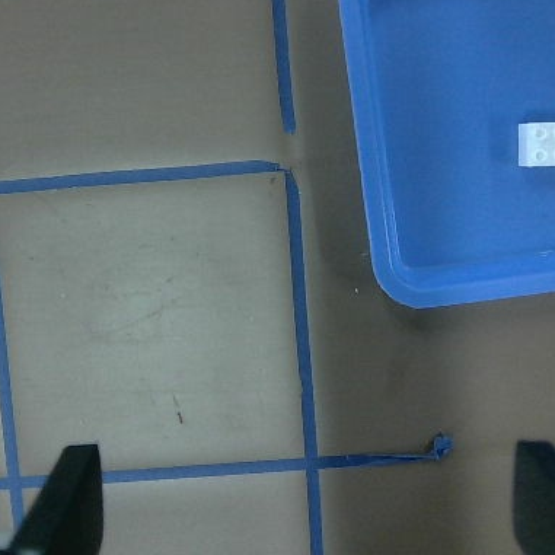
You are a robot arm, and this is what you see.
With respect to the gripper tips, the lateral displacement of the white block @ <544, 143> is 19.5 cm to the right.
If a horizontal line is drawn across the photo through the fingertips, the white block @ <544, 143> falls above it.
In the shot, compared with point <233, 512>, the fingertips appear higher.
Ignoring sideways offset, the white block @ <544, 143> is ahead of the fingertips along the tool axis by 35.0 cm.
